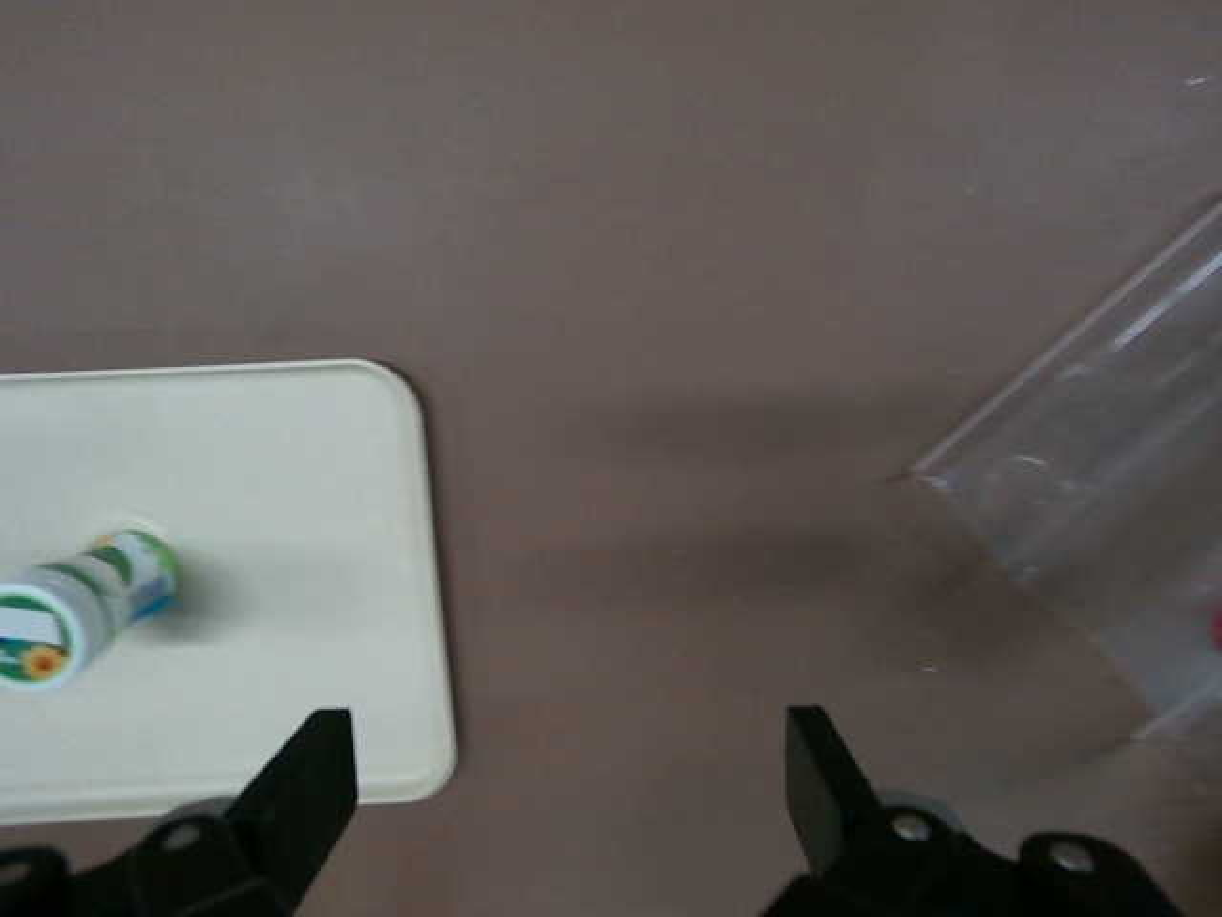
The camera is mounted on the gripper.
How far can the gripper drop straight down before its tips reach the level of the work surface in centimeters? 26.5 cm
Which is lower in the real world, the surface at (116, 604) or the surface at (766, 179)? The surface at (766, 179)
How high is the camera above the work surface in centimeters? 40.5 cm
